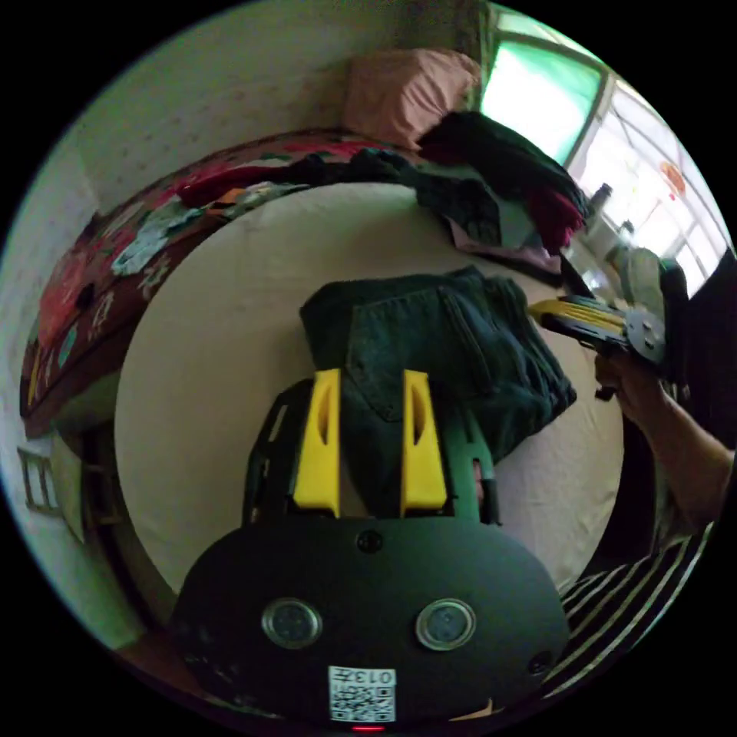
<question>When you look at this photo, can you tell me which of the two, the point at 233,504 or the point at 205,342, is positioned farther away from the camera that took it?</question>
<answer>The point at 205,342</answer>
<question>depth check: the point at 267,283 beyond the point at 248,439? Yes or no?</question>
<answer>Yes</answer>
<question>Depth of the point at 516,454 from the viewer, in millimetres? A rough figure will do.</question>
<answer>295 mm</answer>
<question>For this image, is the camera closer to the point at 498,225 or not, when compared with the point at 371,210? Yes or no?</question>
<answer>Yes</answer>
<question>Measure the point at 371,210 to the point at 248,439, straight line. Report lengths in millimetres. A rough figure will do.</question>
<answer>599 mm</answer>
